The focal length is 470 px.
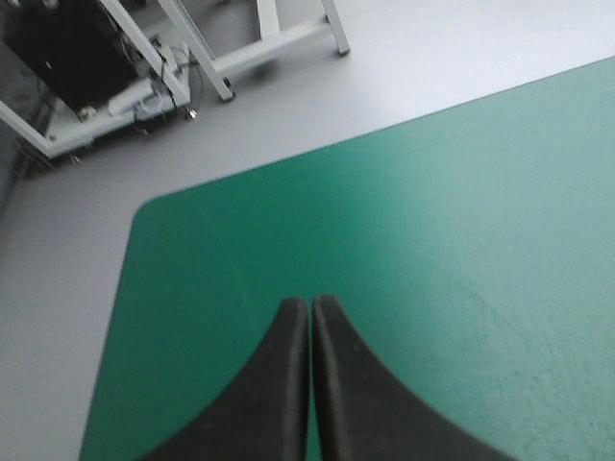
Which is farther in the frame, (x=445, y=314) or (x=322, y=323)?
(x=445, y=314)

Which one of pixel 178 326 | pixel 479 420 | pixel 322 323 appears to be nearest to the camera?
pixel 322 323

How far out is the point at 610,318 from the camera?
38.5 centimetres

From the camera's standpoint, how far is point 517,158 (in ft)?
1.670

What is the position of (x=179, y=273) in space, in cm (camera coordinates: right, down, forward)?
(-15.3, 8.2, 58.5)

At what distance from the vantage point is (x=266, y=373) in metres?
0.082

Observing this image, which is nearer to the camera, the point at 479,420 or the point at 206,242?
the point at 479,420

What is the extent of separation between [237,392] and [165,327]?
497 mm

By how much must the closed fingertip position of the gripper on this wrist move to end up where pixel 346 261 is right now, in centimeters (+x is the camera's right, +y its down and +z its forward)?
(4.4, 2.7, 38.5)

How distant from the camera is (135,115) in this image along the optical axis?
212.5cm

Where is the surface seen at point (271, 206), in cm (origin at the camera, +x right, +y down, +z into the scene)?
(-4.0, 0.0, 59.6)

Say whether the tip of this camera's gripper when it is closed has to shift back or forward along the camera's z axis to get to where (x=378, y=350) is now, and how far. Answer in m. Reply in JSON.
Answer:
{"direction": "forward", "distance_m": 0.315}

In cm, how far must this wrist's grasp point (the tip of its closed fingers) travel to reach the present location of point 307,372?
1.8

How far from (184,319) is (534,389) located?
1.162 feet

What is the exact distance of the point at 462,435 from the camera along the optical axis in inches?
2.48

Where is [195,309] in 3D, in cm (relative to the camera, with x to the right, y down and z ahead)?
(-12.3, 11.7, 54.1)

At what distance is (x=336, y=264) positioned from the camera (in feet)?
1.666

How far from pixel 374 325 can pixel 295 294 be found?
0.094 meters

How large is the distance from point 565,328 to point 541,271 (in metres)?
0.055

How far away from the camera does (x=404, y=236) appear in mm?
498

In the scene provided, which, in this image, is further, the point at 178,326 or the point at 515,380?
the point at 178,326

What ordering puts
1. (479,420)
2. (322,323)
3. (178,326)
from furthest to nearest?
1. (178,326)
2. (479,420)
3. (322,323)

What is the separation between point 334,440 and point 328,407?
0.013 m

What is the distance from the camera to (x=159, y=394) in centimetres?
49.1

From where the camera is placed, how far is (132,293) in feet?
1.950

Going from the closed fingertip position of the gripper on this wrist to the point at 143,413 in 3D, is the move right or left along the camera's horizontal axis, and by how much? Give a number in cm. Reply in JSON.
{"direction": "left", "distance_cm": 16.3}

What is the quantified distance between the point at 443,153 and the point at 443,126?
4.5 cm
